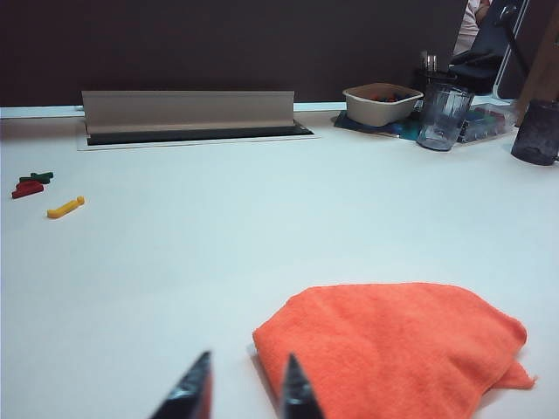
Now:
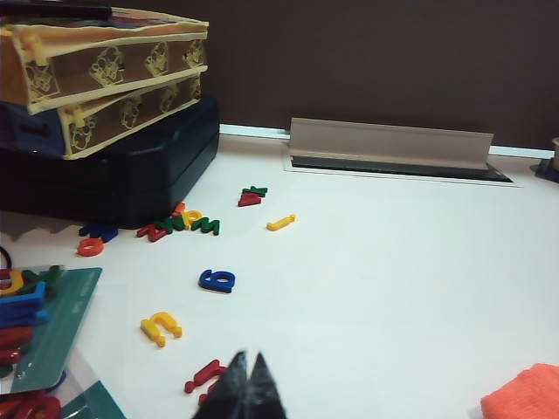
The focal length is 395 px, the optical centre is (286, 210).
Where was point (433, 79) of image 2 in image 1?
[228, 41]
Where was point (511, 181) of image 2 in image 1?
[312, 133]
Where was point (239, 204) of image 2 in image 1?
[14, 195]
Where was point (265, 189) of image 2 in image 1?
[50, 174]
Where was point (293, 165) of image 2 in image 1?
[90, 143]
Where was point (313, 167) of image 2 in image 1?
[112, 143]
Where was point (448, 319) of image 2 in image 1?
[238, 267]
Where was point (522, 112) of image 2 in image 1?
[315, 68]
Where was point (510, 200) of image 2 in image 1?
[309, 150]
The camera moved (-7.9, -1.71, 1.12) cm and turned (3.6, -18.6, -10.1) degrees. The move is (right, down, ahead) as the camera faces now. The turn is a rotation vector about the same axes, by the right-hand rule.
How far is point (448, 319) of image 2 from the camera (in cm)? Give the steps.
Same point in image 1: (238, 267)
Lens distortion: small
Corrected for the turn = (238, 267) rotated by (-3.6, 18.6, 10.1) degrees = (355, 295)
Shift in x = 355 − 448 = -93 px
Pixels from centre = 355 − 286 = 69 px
Depth = (focal length × move right − pixels from centre × move ahead) / shift = (395 × (-7.9) − 69 × 1.12) / (-93) = (-3120.5 − 77.28) / (-93) = -3197.78 / (-93) = 34.4 cm
